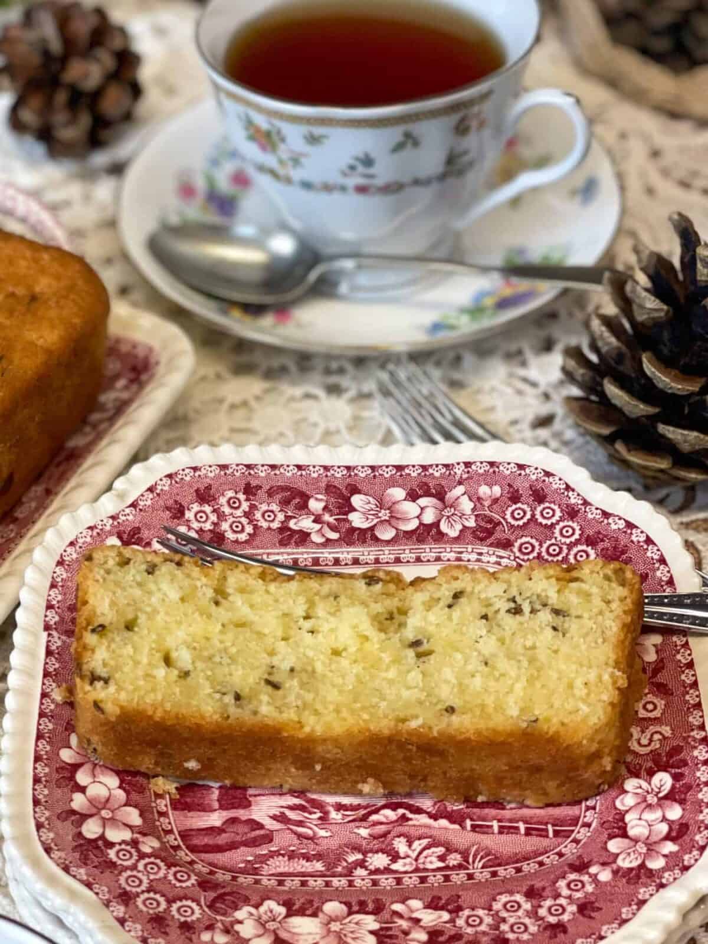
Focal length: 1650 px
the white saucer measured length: 133 millimetres
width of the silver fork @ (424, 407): 17 millimetres
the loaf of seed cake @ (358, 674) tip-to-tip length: 114 millimetres
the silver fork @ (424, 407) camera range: 412 millimetres
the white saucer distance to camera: 436 millimetres
